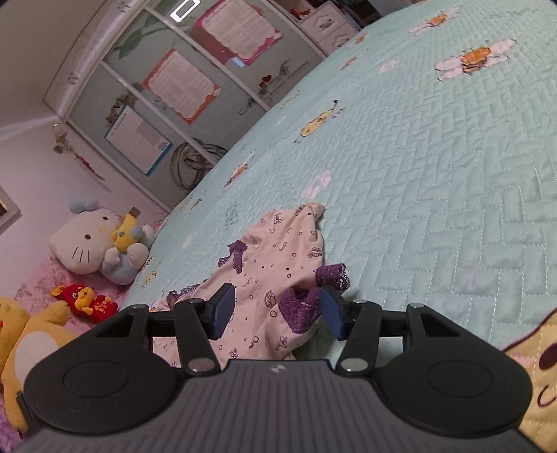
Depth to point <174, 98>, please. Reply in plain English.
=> 194.3 cm.
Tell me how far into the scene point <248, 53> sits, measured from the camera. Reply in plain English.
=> 178.3 cm or so.
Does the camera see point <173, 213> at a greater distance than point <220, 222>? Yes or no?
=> yes
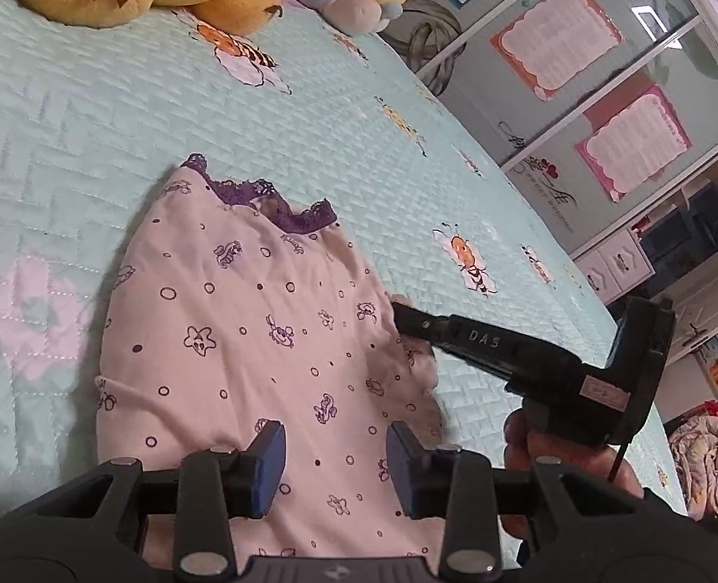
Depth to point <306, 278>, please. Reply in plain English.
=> 27.1 cm.
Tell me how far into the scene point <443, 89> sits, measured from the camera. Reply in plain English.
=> 223.3 cm or so.
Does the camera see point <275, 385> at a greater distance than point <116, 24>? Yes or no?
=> no
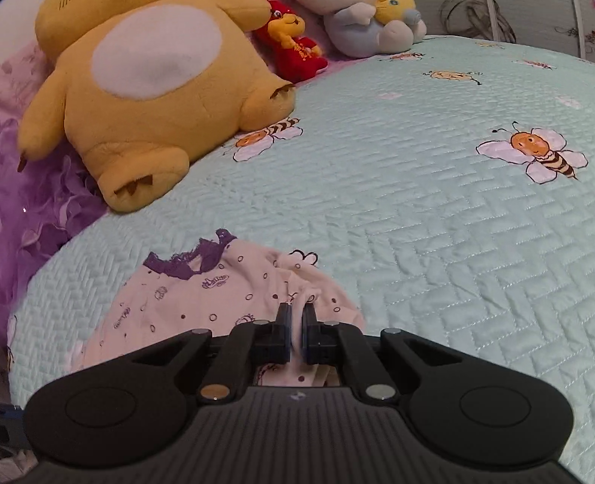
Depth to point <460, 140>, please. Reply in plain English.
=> 25.0 cm.
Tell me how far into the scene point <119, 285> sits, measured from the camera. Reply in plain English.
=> 25.8 cm or so.
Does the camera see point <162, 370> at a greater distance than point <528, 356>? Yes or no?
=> no
